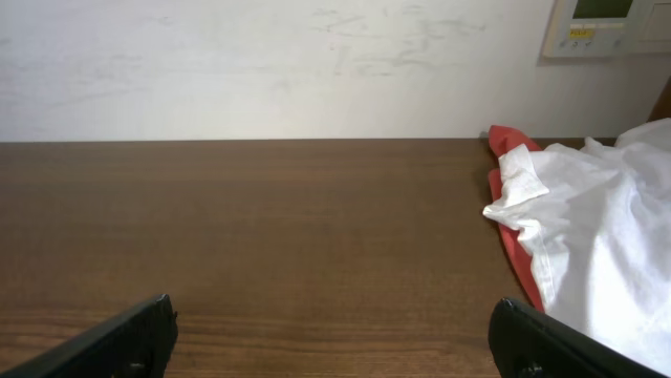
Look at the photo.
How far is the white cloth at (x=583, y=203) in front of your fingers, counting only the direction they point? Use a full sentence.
Only counting the approach direction, the white cloth is forward of the fingertip plane by 239 millimeters.
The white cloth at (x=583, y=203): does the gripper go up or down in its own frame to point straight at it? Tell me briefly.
The gripper should go down.
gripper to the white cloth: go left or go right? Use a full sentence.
The lateral correction needed for the white cloth is to the right.
